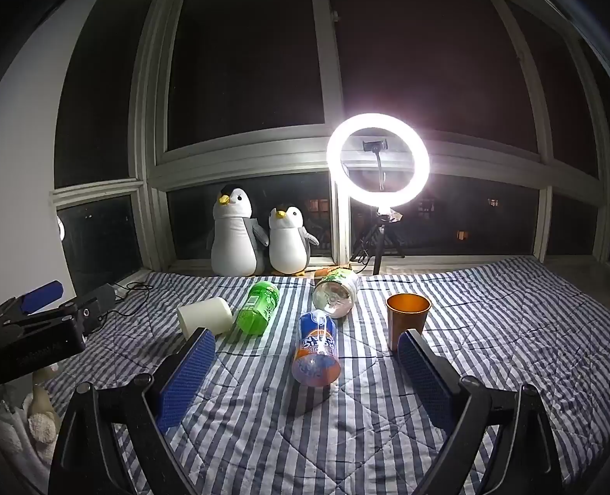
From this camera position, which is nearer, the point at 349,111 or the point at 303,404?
the point at 303,404

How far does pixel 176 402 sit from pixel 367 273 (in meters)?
0.69

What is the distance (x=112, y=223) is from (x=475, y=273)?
1.26 metres

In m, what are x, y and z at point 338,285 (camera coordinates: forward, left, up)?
(0.468, -0.067, -0.075)

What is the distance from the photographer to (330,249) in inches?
33.30

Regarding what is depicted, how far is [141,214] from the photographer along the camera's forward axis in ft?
2.62

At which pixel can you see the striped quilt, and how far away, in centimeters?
(498,324), 36.7 centimeters

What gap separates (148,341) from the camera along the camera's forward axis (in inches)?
16.01

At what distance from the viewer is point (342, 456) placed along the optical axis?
7.49 inches

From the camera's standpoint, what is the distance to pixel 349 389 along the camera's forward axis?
298mm

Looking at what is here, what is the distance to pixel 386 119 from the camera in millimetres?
476

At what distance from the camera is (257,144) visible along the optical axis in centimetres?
71.4

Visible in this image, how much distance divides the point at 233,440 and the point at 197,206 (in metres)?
0.84

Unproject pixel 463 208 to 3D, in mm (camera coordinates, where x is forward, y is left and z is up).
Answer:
(739, -583, 155)

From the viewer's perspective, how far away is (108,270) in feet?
2.16

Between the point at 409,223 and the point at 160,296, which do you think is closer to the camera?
the point at 160,296

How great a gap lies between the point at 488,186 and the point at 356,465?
0.95 m

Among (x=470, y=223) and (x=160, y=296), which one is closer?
(x=160, y=296)
